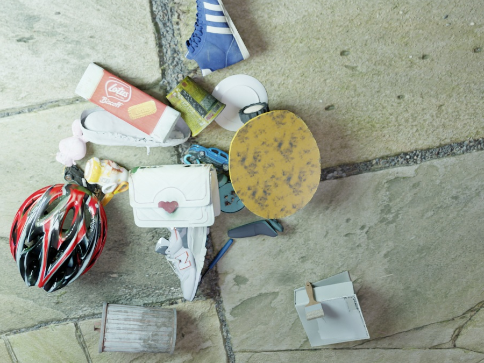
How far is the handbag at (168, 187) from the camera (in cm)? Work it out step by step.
Edge pixels: (129, 196), (219, 196)
Real size across the view ≈ 20.9 cm
Size in pixels = 219 - 129 = 90 px
Focal length ≈ 490 px
Depth = focal length × real size / size in pixels = 490 × 20.9 / 90 = 113.8 cm
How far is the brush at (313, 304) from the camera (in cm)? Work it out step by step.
Edge pixels: (306, 282), (315, 319)
Real size across the view ≈ 10.0 cm
Size in pixels = √((315 - 306)² + (319 - 282)²) = 38 px
Depth = focal length × real size / size in pixels = 490 × 10.0 / 38 = 128.9 cm
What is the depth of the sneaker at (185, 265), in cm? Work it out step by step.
Edge pixels: (189, 227), (189, 301)
Real size across the view ≈ 18.8 cm
Size in pixels = 301 - 227 = 74 px
Depth = focal length × real size / size in pixels = 490 × 18.8 / 74 = 124.5 cm
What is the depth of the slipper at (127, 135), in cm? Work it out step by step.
Edge pixels: (80, 123), (190, 136)
Real size across the view ≈ 24.8 cm
Size in pixels = √((190 - 80)² + (136 - 123)²) = 111 px
Depth = focal length × real size / size in pixels = 490 × 24.8 / 111 = 109.5 cm
